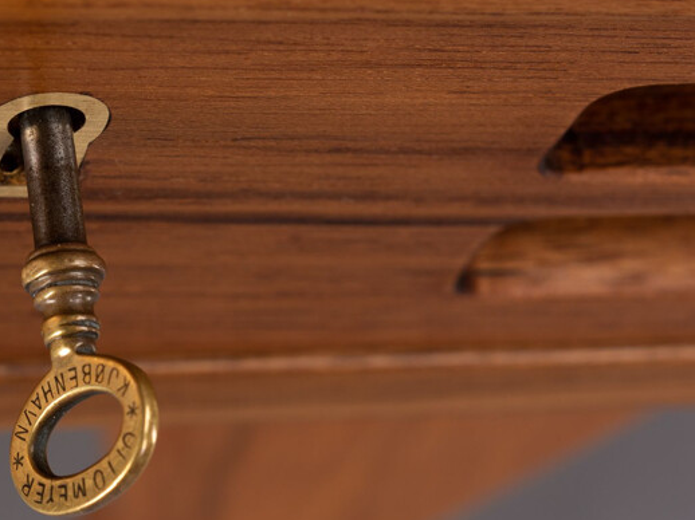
What is the depth value of the brass hardware seen at (70, 335) (mm)? Answer: 322 mm
How far off is the spot at (195, 382) from whoever took this picture (mm)? Answer: 442 mm
Estimate how far from the lens the spot at (8, 196) is. Answer in mm. Answer: 344 mm
Camera-to-spot at (273, 172) range (mm)? Answer: 352 mm
depth from camera for the spot at (303, 122)
Answer in mm. Answer: 336 mm
If I drew a straight line from the spot at (273, 172) to the brass hardware seen at (70, 335), how long would it be (mm)? Answer: 50 mm
